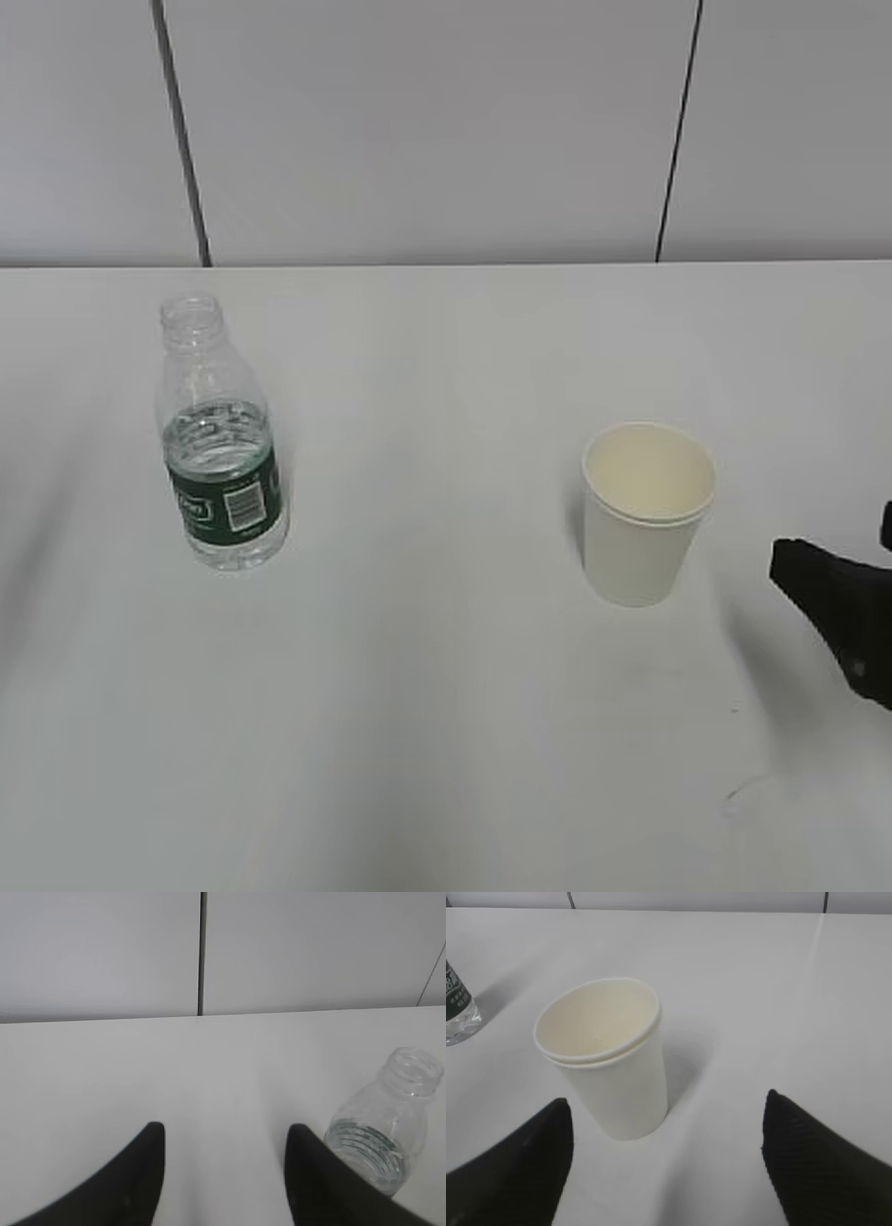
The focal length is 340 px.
[request] which way to nudge the arm for the cup @ (610, 1059), left or right
[reply] left
[request] Looking down the gripper's axis, how far ahead of the tips is the cup @ (610, 1059)?
[reply] 53 millimeters
